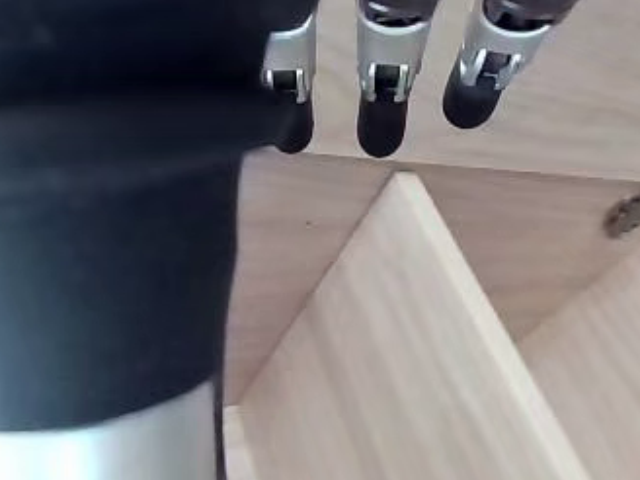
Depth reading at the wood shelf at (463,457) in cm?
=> 32.2 cm.
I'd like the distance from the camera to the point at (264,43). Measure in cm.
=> 6.1 cm.
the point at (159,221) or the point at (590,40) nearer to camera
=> The point at (159,221).
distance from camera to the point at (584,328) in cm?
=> 67.2 cm.
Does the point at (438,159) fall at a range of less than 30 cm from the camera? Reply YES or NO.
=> NO.
